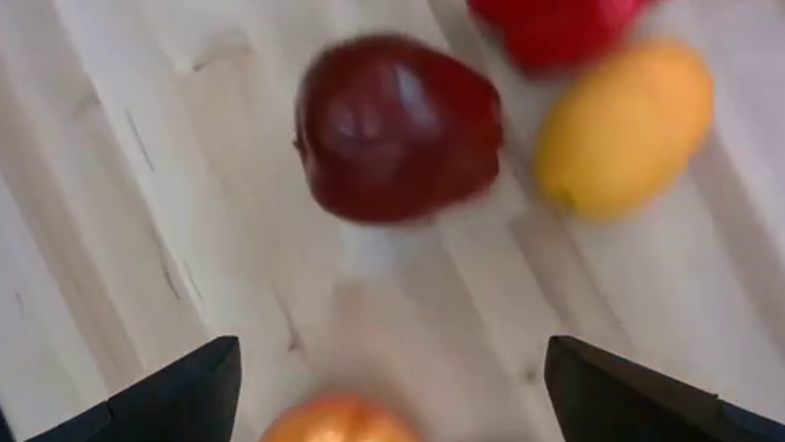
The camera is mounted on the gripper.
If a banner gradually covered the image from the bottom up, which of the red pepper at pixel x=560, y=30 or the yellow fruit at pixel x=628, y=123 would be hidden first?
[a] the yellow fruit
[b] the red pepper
[a] the yellow fruit
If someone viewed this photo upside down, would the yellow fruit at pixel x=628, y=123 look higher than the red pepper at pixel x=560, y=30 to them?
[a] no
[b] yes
[b] yes
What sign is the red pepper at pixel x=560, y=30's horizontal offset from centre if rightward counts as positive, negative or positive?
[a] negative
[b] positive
[b] positive
